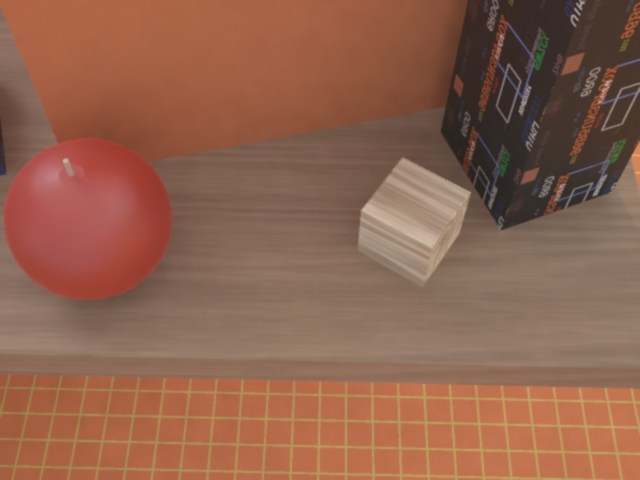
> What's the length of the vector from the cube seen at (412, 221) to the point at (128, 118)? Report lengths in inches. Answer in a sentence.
They're about 6.4in apart.
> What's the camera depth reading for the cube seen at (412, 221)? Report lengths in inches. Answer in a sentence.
It's about 15.7in away.
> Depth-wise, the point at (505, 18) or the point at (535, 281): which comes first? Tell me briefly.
The point at (505, 18), I think.
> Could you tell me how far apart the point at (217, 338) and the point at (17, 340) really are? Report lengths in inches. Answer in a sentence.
I'd say 3.9in.
